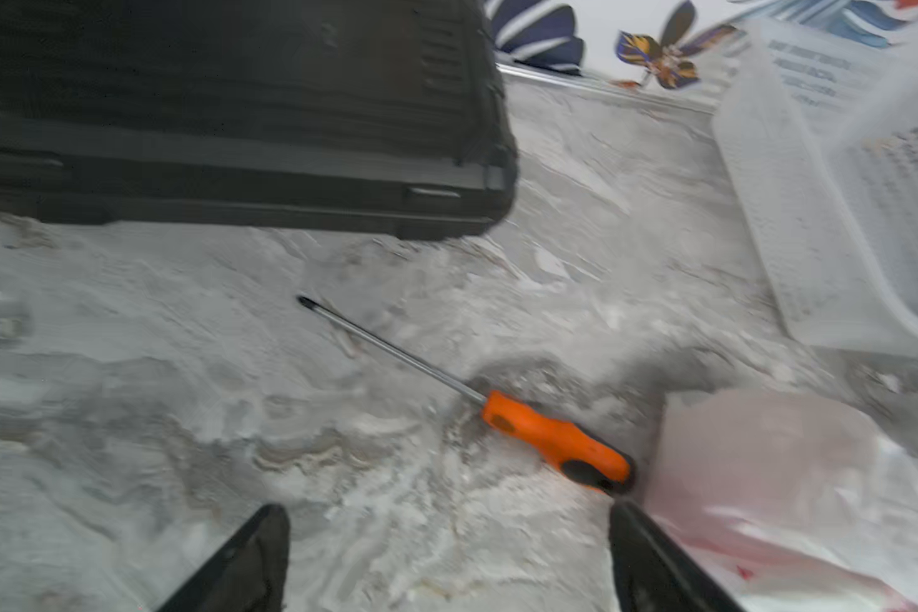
Determine the left-right offset of the screwdriver at (601, 467) from the fingertips. [cm]
Right 9.6 centimetres
Determine the left-right offset of the black case at (155, 80) from the fingertips. [cm]
Left 18.7 centimetres
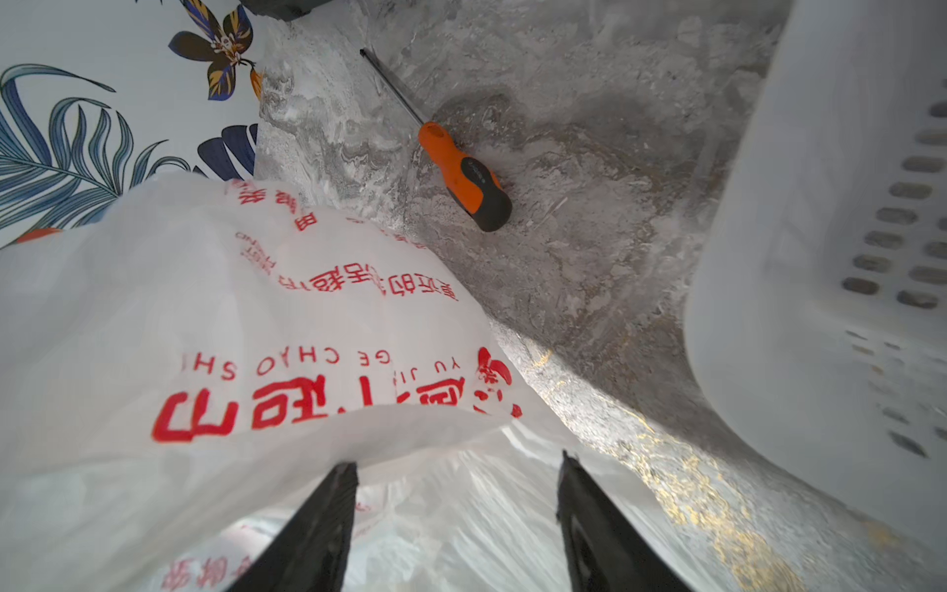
Determine the left-right offset of the screwdriver at (471, 181) from the fingertips. [cm]
Right 0.7 centimetres
